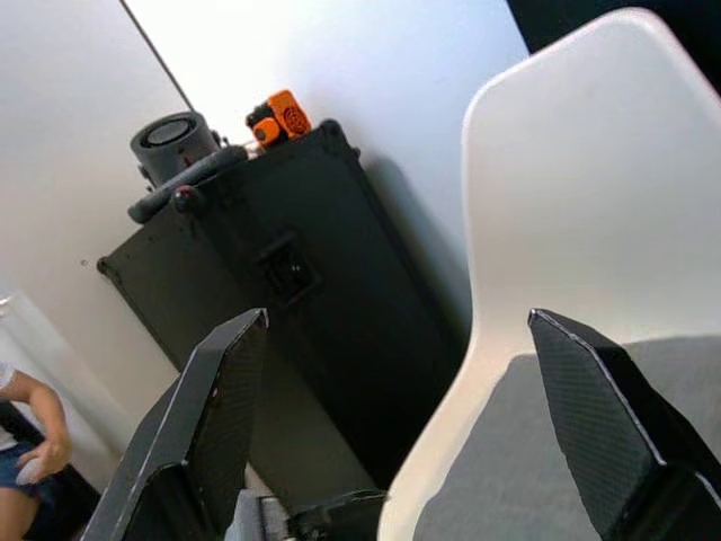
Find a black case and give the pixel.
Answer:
(303, 338)

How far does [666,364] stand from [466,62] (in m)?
0.44

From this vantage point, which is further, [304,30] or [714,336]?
[304,30]

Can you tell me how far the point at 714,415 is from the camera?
32.9 centimetres

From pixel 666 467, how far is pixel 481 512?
346 millimetres

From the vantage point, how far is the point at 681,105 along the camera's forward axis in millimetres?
387

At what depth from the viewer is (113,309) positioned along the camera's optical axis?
0.91m

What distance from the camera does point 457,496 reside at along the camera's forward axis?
0.40m

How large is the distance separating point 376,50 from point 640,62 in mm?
408

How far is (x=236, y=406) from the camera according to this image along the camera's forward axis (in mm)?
83

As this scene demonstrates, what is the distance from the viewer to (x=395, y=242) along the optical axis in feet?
2.82

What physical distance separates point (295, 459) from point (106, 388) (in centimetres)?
40.1

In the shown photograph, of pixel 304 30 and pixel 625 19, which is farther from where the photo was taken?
pixel 304 30

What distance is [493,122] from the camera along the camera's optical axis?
0.51m

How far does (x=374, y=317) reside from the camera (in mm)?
793

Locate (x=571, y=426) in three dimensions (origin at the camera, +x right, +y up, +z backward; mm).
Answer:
(43, -33, -92)

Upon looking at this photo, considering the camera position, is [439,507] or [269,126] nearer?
[439,507]

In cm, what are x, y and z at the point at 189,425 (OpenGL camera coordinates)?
(-2.6, -2.5, -7.0)
